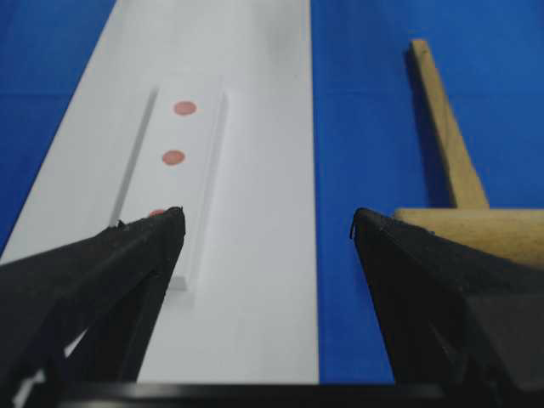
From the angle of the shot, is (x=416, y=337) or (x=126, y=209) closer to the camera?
(x=416, y=337)

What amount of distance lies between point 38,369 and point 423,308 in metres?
0.072

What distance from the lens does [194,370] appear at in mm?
334

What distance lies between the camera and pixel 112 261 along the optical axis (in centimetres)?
11.2

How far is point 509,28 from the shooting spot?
600mm

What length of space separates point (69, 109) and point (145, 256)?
42.4 cm

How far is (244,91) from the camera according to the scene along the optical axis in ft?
1.731

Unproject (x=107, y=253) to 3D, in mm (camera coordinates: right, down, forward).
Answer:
(-33, 11, 116)

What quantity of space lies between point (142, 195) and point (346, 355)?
7.51 inches

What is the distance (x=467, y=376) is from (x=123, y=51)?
553mm

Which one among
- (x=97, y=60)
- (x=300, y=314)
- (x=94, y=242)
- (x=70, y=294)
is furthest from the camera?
(x=97, y=60)

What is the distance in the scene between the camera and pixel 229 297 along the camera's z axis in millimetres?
370

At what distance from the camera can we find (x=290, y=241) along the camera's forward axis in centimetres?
40.2

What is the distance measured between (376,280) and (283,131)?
0.355m

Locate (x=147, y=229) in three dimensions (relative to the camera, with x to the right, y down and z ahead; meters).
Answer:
(-0.029, 0.007, 0.136)

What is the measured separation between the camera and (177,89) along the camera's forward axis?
0.503 m

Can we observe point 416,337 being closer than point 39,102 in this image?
Yes

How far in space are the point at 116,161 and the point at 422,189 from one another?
0.258m

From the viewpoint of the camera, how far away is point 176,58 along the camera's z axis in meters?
0.566

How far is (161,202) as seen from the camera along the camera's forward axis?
1.337 ft

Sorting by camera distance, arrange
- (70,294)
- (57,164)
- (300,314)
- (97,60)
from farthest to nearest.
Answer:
(97,60)
(57,164)
(300,314)
(70,294)

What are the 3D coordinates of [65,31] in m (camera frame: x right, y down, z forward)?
(-0.222, -0.191, 0.605)

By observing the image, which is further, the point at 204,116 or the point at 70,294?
the point at 204,116
